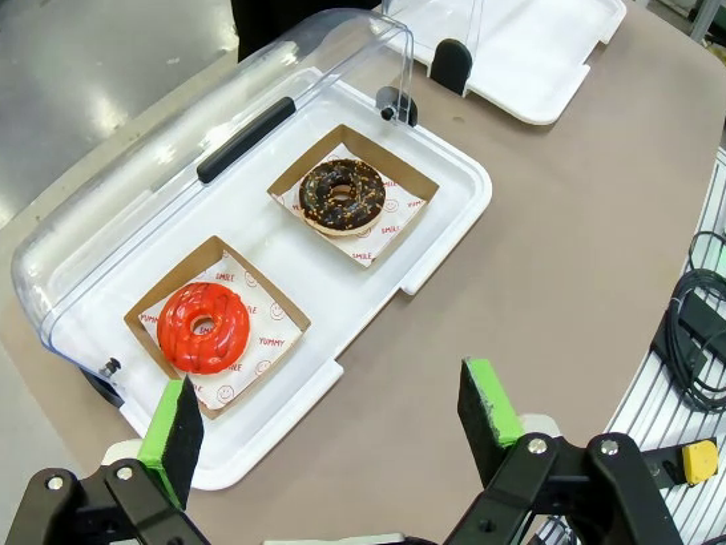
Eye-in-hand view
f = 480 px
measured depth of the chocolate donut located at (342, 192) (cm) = 51.5
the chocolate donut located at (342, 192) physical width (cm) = 9.0
